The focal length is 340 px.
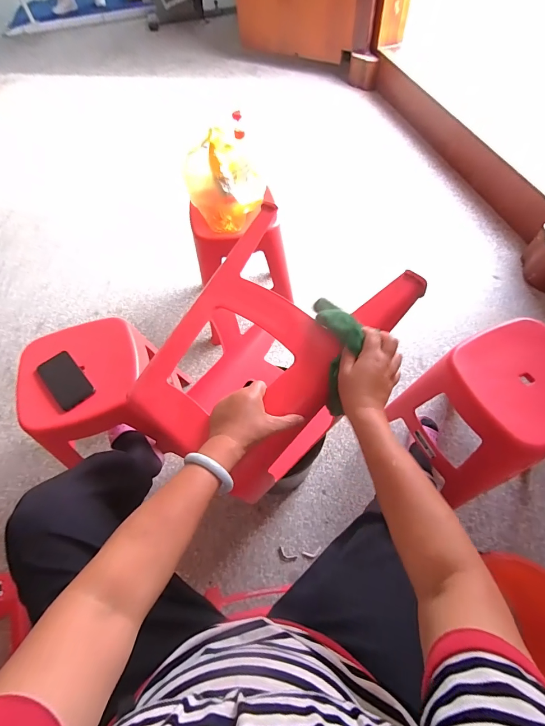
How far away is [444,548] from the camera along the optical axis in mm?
342

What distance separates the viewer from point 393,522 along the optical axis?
15.46 inches

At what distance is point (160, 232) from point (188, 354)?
0.941m

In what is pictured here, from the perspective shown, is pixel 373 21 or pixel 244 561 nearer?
pixel 244 561

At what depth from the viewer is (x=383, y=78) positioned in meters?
2.230

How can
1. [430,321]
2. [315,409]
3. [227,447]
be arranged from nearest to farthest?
1. [227,447]
2. [315,409]
3. [430,321]

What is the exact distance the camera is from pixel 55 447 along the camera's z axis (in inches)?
31.02

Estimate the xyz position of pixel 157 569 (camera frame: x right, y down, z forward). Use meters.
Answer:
(-0.117, 0.211, 0.342)

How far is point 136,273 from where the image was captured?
158.6cm

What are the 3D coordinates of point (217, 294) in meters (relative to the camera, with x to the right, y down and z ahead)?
(-0.100, -0.126, 0.625)

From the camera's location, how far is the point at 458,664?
0.800ft

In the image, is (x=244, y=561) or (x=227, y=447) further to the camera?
(x=244, y=561)

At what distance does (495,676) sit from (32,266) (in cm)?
201.3

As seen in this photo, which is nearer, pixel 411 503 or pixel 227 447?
pixel 411 503

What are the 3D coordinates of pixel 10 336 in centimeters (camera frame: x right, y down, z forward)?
(-113.7, -11.4, 149.0)

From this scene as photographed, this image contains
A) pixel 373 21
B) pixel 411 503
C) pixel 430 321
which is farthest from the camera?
pixel 373 21

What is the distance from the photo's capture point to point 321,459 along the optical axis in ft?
3.695

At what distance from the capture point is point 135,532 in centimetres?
35.4

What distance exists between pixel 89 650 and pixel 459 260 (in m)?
1.781

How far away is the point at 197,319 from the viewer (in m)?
0.609

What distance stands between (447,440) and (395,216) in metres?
1.145

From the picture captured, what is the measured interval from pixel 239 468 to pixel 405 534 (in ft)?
0.925

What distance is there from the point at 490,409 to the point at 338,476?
538 mm
